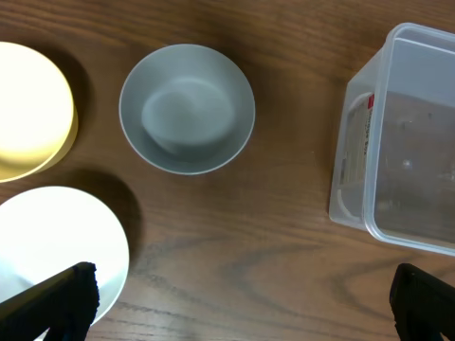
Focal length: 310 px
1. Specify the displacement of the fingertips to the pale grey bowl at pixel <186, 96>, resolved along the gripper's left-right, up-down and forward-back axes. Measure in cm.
5.5cm left; 0.1cm up; 25.0cm forward.
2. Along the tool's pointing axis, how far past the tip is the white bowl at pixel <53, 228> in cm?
16.1cm.
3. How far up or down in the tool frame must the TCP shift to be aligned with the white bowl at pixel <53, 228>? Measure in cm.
10.2cm down.
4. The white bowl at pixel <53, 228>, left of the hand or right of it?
Left.
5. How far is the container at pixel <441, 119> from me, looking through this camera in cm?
36.2cm.
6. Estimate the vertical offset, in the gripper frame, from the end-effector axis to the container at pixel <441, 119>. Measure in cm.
3.2cm down.
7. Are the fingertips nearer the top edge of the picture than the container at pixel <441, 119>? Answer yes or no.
No.
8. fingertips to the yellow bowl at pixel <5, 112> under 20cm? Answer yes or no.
No.
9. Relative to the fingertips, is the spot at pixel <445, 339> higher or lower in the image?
Lower.
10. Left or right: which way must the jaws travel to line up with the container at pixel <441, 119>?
Right.
